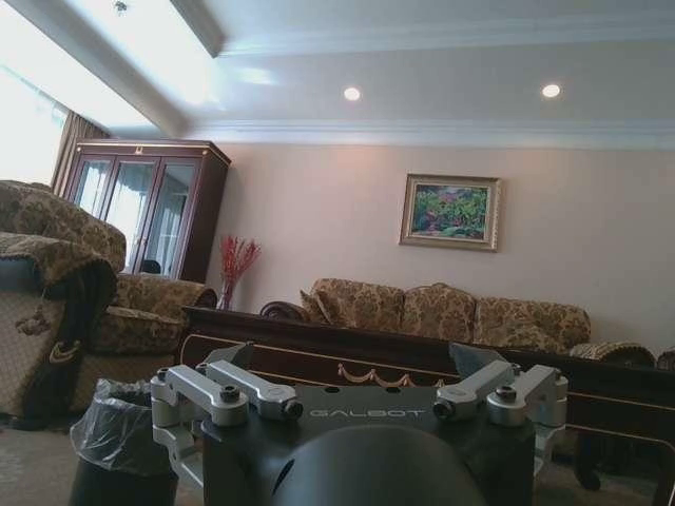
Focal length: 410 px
Input: what depth is the spot at pixel (499, 267) at
Report lengths in centimeters.
Output: approximately 334 centimetres
Input: Of the spot at pixel (673, 36) and the spot at pixel (455, 231), which one is farther from the camera?
Output: the spot at pixel (455, 231)
Input: The spot at pixel (499, 267) and the spot at pixel (479, 249): distance? Report lengths in centimeters.
Output: approximately 21 centimetres
Input: Guess how far the spot at pixel (126, 270) is from the lens. Report lengths in centimeters.
Output: approximately 368 centimetres
Input: How much distance separates the camera from the spot at pixel (537, 50)? Report lengths in centimeters.
Output: approximately 271 centimetres
